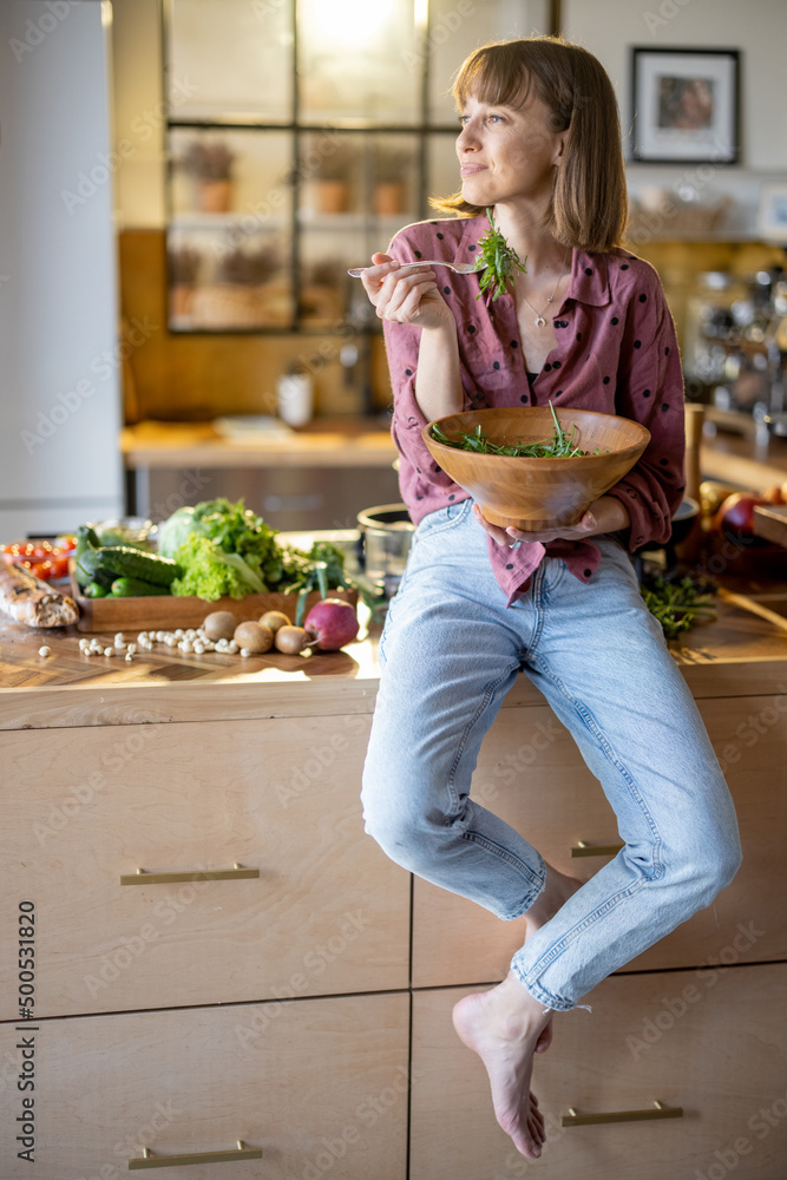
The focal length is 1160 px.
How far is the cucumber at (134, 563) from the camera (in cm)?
171.6
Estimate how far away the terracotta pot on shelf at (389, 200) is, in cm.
394.9
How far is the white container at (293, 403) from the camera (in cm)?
401.6
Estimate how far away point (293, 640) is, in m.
1.616
